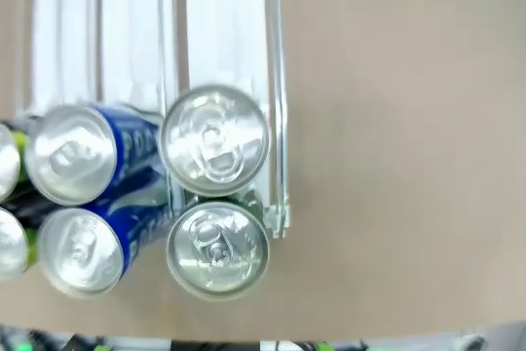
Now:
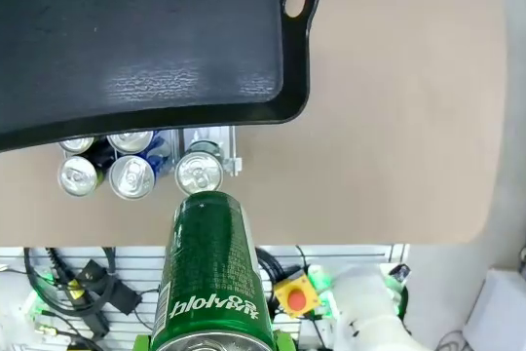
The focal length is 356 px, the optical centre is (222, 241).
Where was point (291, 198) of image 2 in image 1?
[365, 270]
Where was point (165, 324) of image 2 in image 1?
moved
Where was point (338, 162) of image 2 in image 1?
[436, 213]
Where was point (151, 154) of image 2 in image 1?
[123, 204]
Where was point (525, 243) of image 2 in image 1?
out of view
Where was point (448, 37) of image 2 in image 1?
out of view
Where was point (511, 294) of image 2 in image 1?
out of view
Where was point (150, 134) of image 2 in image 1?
[112, 162]
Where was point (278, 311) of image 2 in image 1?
out of view
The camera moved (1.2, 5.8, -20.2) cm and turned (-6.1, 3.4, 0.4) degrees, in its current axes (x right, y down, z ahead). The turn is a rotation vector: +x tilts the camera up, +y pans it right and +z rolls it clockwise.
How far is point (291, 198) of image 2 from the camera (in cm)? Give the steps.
In image 1: (365, 270)
Lens distortion: too large to triangulate
Depth by eye ≈ 53.5 cm
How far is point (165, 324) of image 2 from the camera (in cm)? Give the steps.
In image 1: it moved, so can't triangulate
Depth by eye ≈ 12.2 cm
